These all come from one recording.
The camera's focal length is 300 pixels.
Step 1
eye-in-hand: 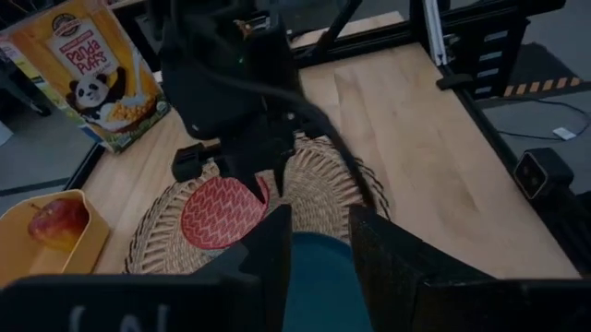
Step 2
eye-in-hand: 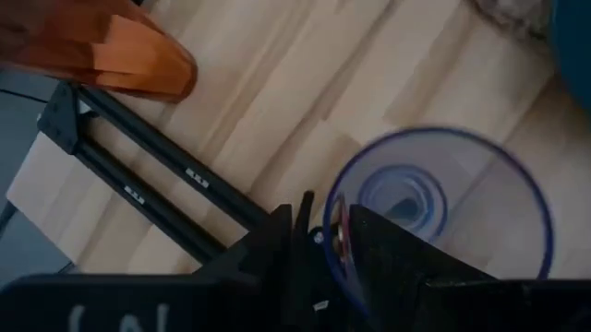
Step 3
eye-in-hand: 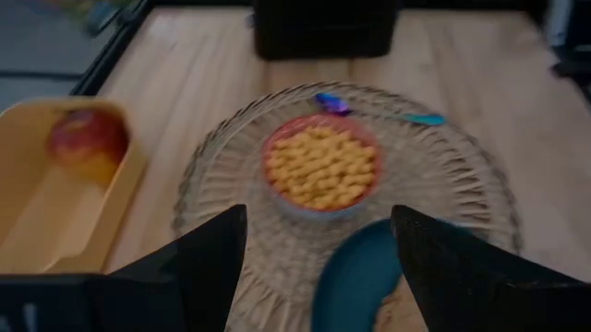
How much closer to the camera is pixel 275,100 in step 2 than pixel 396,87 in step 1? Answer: 0.28 m
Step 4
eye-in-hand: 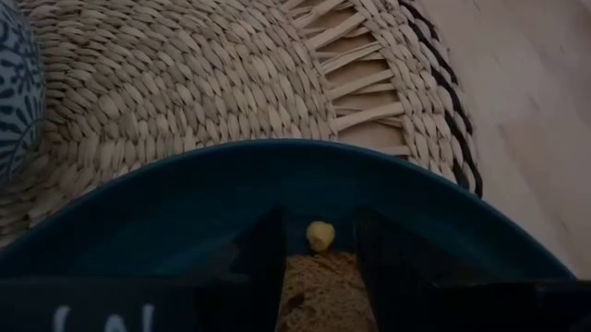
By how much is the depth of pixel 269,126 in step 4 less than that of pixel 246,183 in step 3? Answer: 0.23 m
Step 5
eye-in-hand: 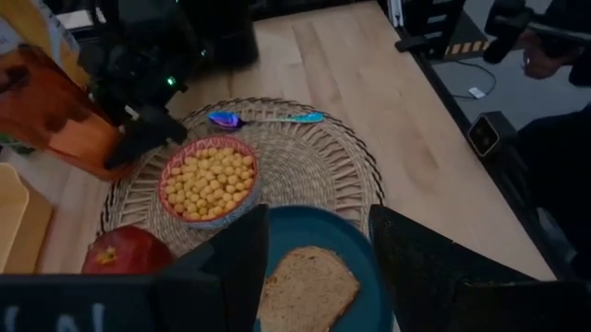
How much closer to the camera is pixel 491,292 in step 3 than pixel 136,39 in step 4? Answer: 0.08 m
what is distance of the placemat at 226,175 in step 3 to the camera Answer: Roughly 0.36 m
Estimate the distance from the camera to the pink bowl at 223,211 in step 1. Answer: Roughly 0.38 m
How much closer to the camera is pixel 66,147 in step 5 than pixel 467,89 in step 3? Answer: 0.10 m
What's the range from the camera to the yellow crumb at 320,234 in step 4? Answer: Roughly 0.10 m
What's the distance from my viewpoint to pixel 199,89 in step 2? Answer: Roughly 0.30 m
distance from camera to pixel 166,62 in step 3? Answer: Roughly 0.50 m
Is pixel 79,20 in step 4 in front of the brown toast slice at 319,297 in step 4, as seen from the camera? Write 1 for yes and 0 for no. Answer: 0
